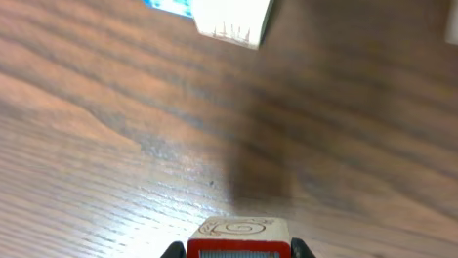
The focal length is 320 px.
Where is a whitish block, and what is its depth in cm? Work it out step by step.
Location: (232, 0)
Edge pixels: (192, 13), (268, 13)
Apparent span = 268 - 192 = 76 px
True span ≈ 3.1 cm
Depth = focal length * true span / apparent span = 320 * 3.1 / 76 = 13.1 cm
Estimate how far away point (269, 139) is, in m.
0.156
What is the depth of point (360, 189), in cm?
15.4
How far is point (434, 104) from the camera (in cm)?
15.2
